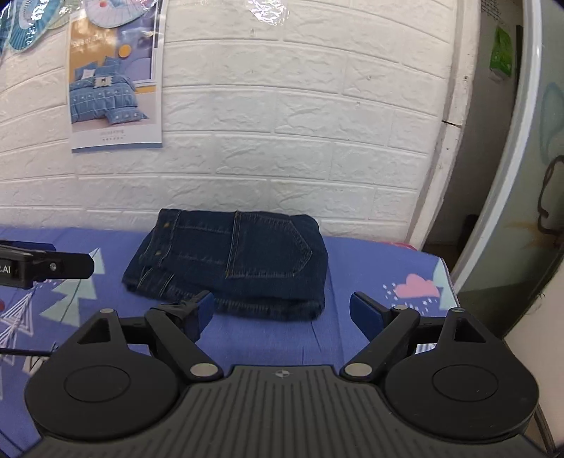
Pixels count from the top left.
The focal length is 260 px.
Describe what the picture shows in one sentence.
A black two-fingered gripper reaches toward a folded dark denim garment lying on a blue patterned surface, against a white brick-patterned wall.
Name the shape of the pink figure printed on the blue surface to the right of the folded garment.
Cloud-like, with rounded bumps
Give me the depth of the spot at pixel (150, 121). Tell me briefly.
Roughly 13.7 inches.
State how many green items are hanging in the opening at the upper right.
There is one green item hanging there.
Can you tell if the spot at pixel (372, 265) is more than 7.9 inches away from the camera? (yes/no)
Yes
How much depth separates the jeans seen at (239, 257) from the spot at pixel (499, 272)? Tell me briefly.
by 7.4 inches
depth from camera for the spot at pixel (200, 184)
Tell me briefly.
Roughly 16.2 inches from the viewpoint.
